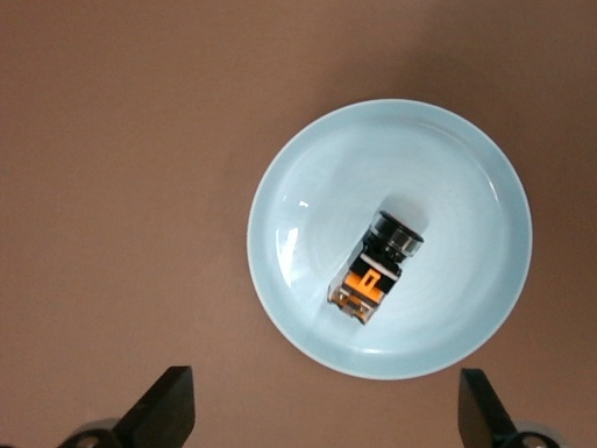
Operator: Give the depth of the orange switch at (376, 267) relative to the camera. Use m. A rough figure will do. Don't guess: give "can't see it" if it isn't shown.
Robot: 0.27 meters.
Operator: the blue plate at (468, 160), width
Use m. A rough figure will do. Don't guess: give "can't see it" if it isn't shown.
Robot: 0.19 meters.
